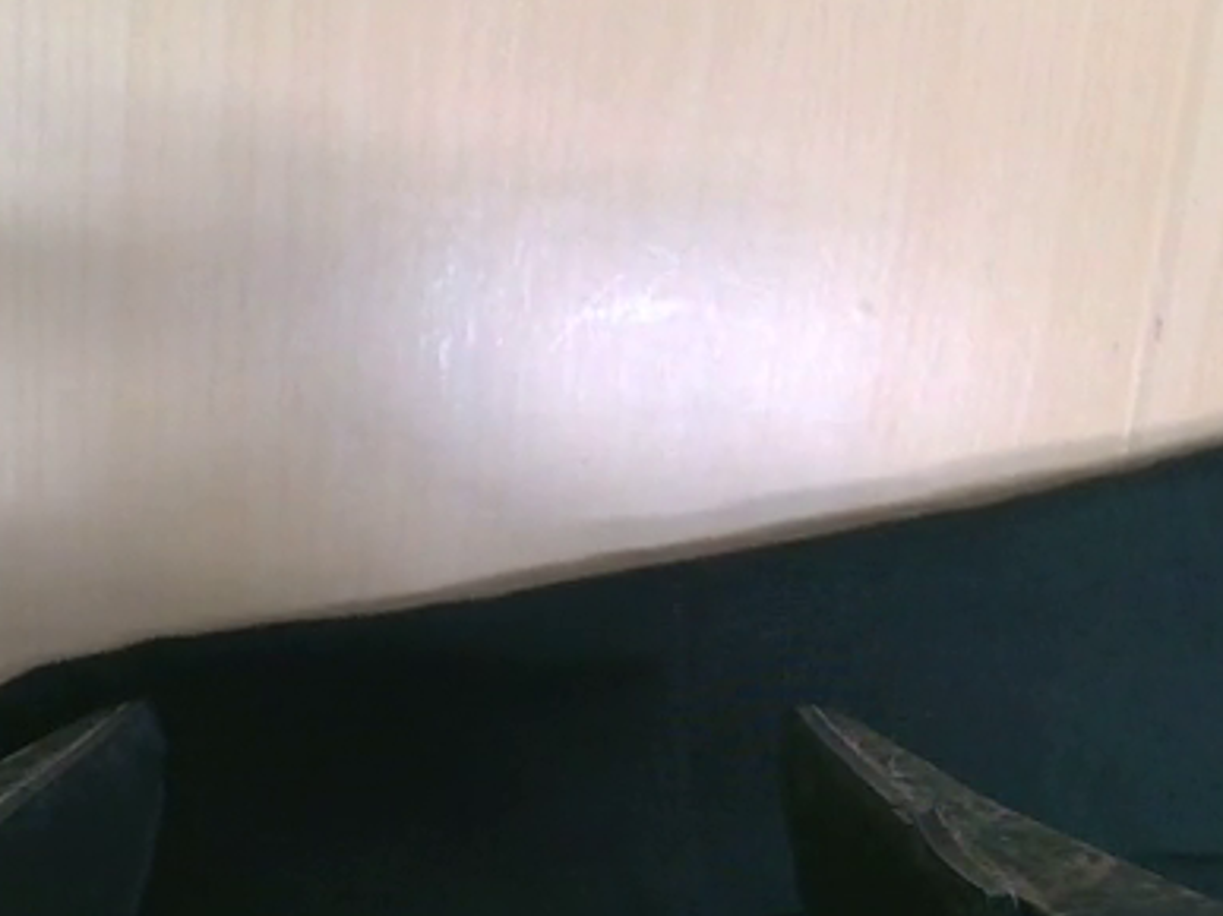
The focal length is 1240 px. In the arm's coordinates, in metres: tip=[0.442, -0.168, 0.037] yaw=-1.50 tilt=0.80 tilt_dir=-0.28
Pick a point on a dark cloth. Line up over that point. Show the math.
Dark cloth: at (1082, 642)
Spot straight below the gripper: (437, 705)
Gap right in the picture ≈ 0.105 m
Gap up in the picture ≈ 0.002 m
Picture right, in the arm's axes = (cos(yaw), sin(yaw)) = (cos(-1.50), sin(-1.50)) = (0.071, -0.997)
Picture up, in the arm's axes = (-sin(yaw), cos(yaw)) = (0.997, 0.071)
Move = gap right · picture right + gap up · picture up = 0.105 · (0.071, -0.997) + 0.002 · (0.997, 0.071) = (0.009, -0.105) m
New position = tip + move = (0.442, -0.168) + (0.009, -0.105) = (0.451, -0.273) m
Distance to move = √(0.009² + (-0.105)²) = 0.105 m
Lined up already (within 0.02 m)? 0.105 ≥ 0.02, so no
